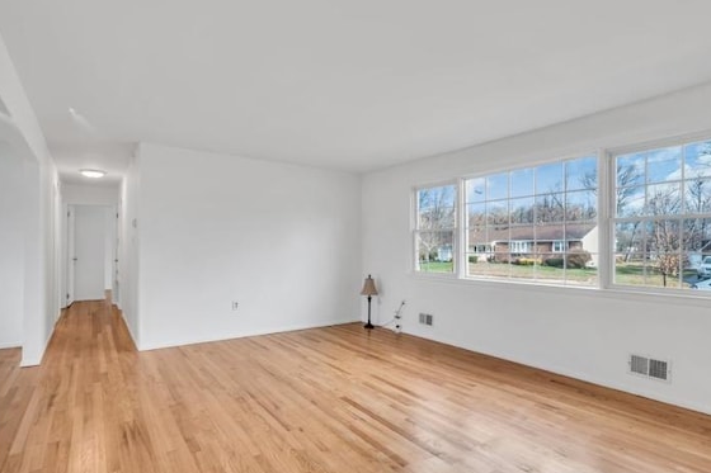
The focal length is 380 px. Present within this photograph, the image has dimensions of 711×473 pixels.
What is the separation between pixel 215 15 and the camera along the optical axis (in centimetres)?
217

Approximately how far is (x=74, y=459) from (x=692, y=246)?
4783mm

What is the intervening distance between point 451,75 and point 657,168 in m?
2.12

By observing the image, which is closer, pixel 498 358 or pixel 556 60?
pixel 556 60

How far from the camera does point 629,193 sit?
3594mm

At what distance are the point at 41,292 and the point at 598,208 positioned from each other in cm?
589

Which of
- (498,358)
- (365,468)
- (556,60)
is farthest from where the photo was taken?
(498,358)

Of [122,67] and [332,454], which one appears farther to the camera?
[122,67]

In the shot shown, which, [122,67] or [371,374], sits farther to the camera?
[371,374]

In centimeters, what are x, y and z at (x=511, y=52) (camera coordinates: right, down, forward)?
(104, -123, 258)

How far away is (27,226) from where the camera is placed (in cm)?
410

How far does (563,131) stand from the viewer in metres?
3.98

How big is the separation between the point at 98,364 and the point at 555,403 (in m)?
4.57

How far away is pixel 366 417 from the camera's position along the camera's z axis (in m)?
2.85

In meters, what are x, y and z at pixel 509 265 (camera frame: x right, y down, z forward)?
(1.84, 0.35, 4.55)

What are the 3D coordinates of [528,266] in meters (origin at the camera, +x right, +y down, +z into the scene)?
(1.97, 0.35, 4.35)

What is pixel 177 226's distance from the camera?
16.2ft

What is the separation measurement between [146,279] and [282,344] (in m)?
1.88

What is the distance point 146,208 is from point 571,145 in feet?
16.1

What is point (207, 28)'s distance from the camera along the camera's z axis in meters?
2.29

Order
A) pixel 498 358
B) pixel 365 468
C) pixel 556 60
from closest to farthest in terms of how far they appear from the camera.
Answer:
1. pixel 365 468
2. pixel 556 60
3. pixel 498 358

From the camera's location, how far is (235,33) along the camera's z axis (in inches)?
92.5

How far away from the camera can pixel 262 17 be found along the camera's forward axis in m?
2.19
